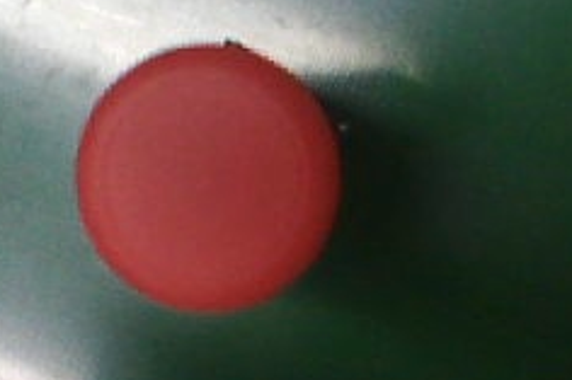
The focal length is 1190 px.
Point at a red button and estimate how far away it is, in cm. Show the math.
Position in the image: (207, 175)
Edges: (208, 47), (208, 311)
Span in the image = 311 - 47 = 264 px
Physical span ≈ 3.7 cm
Distance = focal length * physical span / span in the image = 1190 * 3.7 / 264 = 16.7 cm
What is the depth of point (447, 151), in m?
0.235
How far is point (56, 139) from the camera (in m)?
0.245
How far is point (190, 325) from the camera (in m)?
0.244
